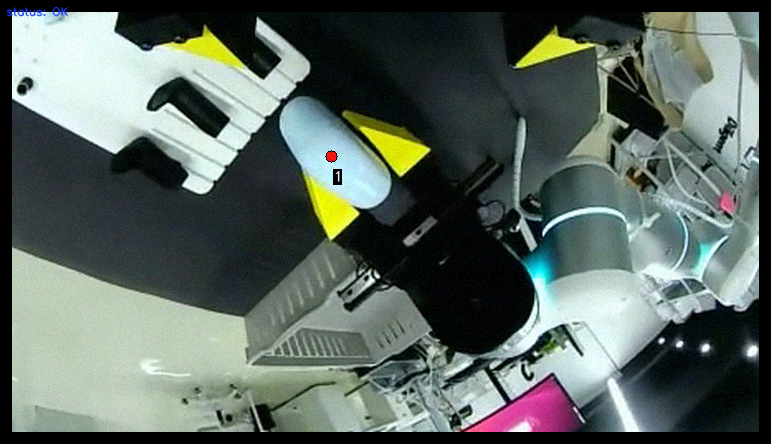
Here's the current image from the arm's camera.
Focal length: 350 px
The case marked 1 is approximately 25 mm in width.
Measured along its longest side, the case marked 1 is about 57 mm.
